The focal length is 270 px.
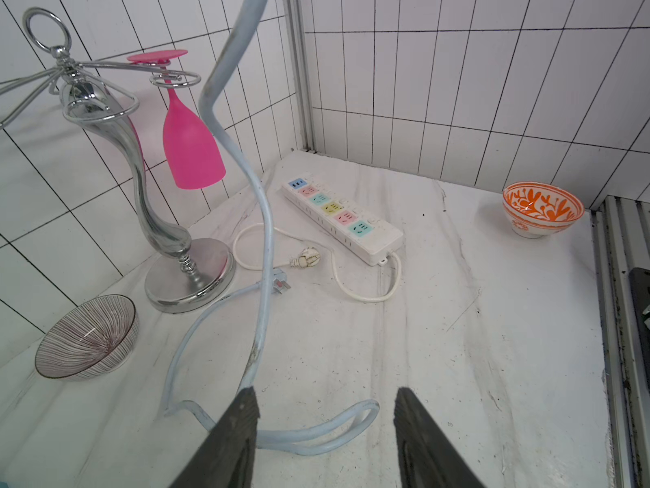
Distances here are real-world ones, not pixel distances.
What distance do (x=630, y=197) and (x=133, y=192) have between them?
91.2cm

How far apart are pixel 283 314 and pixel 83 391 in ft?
0.888

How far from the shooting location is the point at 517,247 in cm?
47.3

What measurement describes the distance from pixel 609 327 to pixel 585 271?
0.310 feet

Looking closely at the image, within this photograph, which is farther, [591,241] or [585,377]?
[591,241]

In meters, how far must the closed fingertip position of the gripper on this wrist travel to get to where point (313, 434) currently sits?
0.246

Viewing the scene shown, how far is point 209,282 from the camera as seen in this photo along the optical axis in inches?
17.30

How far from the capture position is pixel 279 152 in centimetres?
76.0

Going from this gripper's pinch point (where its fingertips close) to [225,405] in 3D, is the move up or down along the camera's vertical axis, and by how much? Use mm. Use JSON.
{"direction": "down", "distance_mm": 131}

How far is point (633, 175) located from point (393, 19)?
517 mm

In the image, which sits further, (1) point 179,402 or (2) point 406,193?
(2) point 406,193

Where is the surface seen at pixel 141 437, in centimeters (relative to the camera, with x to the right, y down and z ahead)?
(-21.0, 20.6, 30.7)

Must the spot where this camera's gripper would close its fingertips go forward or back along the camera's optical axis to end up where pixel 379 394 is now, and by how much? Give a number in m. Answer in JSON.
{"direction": "forward", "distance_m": 0.230}

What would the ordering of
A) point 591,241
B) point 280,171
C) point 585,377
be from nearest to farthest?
point 585,377
point 591,241
point 280,171

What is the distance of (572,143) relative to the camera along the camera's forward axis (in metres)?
0.520

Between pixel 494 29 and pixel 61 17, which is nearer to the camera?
pixel 61 17

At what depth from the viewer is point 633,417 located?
296 mm

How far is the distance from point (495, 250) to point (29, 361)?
73.4cm

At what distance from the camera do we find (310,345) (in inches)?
14.71

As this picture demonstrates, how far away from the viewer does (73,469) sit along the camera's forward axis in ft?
0.950

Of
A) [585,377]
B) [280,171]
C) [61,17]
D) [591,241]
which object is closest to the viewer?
[585,377]

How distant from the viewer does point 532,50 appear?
47.3cm

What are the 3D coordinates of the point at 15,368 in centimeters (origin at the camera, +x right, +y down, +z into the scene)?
(-43.7, 16.4, 37.6)

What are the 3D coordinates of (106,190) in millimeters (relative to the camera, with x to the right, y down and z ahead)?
(-360, -83, 442)

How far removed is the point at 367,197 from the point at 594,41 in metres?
0.416

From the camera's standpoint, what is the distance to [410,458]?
3.05 inches

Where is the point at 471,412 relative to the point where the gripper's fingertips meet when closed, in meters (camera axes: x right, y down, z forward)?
(0.164, 0.124, 0.211)
